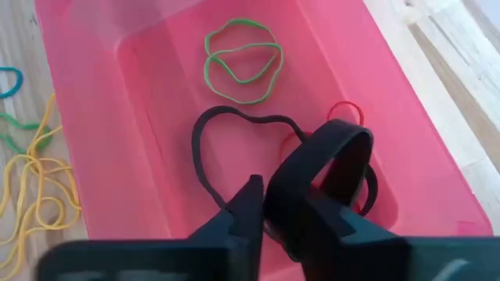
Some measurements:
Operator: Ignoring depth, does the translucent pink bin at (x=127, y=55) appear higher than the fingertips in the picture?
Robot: yes
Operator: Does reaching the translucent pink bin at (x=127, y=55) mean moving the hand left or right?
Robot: left
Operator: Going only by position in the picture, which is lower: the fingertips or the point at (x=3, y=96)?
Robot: the fingertips
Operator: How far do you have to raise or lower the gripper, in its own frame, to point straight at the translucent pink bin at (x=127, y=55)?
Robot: 4.8 cm up
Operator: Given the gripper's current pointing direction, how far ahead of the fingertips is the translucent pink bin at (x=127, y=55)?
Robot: roughly 14.3 cm
